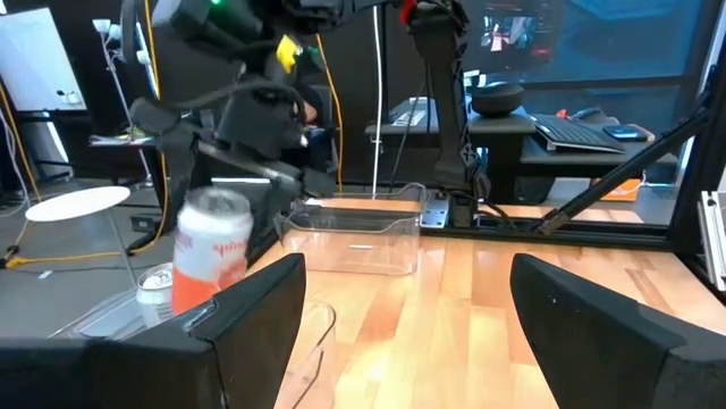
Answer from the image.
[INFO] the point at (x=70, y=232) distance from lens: 294.8 cm
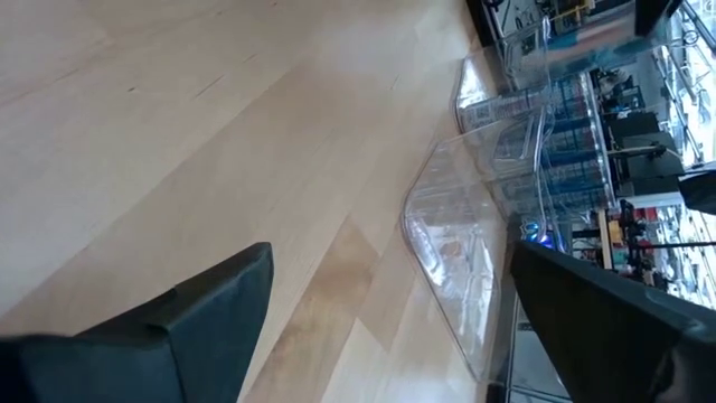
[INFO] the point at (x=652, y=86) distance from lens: 358.3 cm
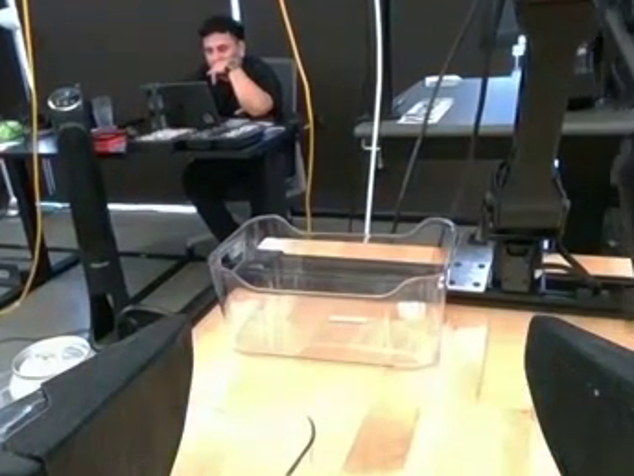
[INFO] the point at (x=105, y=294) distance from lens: 238.1 cm
